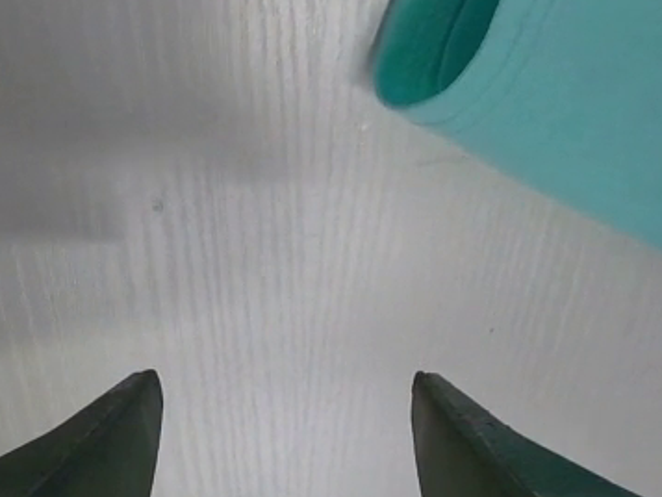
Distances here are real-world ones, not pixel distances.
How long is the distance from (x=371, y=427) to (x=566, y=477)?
0.137 meters

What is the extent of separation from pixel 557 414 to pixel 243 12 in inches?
6.77

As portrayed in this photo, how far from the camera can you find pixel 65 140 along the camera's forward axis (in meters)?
0.155

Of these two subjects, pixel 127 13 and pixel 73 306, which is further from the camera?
pixel 73 306

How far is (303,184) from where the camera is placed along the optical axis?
17.8 cm

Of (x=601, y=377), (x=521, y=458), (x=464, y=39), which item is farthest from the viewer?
(x=601, y=377)

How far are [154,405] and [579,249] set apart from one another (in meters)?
0.136

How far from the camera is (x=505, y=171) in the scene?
0.196 metres

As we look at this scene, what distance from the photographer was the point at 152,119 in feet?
0.526

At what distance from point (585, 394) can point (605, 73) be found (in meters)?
0.115

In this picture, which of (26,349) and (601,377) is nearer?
(26,349)

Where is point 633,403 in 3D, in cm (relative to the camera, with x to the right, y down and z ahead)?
(10.8, 5.6, 26.2)

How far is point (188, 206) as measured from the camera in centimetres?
17.1

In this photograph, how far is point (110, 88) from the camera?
0.506 ft

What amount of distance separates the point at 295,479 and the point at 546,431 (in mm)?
91

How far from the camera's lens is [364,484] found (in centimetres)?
23.6

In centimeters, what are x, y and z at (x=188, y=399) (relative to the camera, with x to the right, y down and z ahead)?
(-4.0, 4.2, 19.7)

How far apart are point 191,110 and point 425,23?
0.055 meters

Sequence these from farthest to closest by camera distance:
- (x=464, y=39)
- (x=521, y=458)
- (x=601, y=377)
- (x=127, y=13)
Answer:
1. (x=601, y=377)
2. (x=464, y=39)
3. (x=127, y=13)
4. (x=521, y=458)

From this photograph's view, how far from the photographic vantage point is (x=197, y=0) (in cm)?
15.3

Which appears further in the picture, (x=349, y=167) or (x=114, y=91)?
(x=349, y=167)

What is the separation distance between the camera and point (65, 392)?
0.602 ft

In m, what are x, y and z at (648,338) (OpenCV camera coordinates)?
(0.106, 0.030, 0.247)
